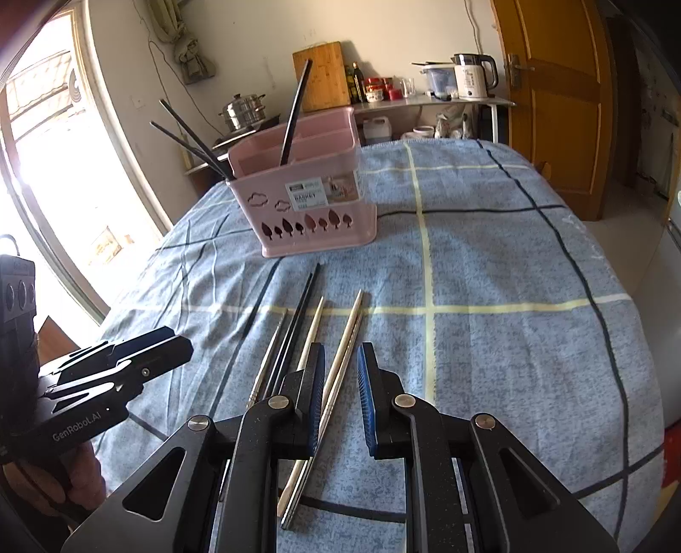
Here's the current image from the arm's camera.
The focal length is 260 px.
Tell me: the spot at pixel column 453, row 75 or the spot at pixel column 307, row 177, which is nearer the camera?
That would be the spot at pixel column 307, row 177.
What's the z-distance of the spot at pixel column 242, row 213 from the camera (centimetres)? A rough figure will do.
It's about 43 centimetres away.
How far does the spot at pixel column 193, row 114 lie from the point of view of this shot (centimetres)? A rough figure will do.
About 126 centimetres.
